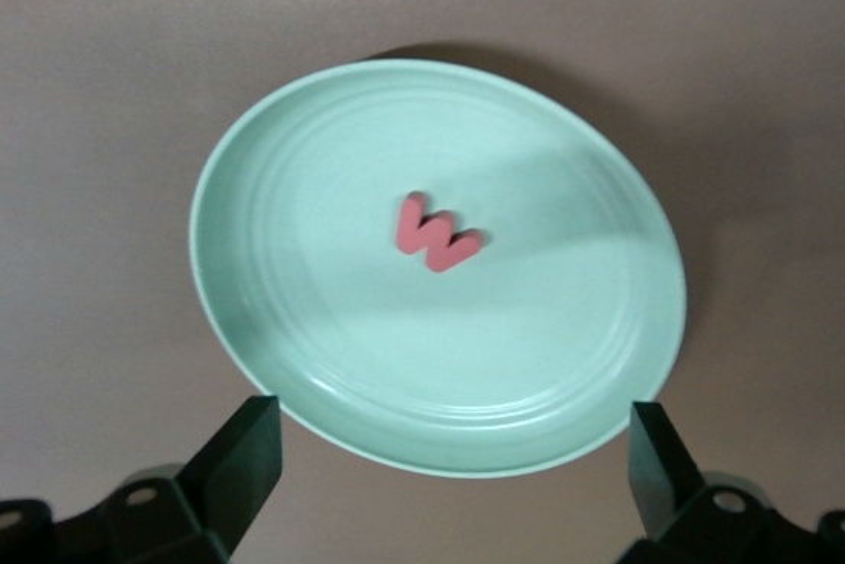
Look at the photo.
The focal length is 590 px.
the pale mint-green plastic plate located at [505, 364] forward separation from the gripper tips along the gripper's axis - 10.9 centimeters
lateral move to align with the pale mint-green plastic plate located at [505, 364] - right 1.5 centimeters
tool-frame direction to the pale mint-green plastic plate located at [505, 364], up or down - down
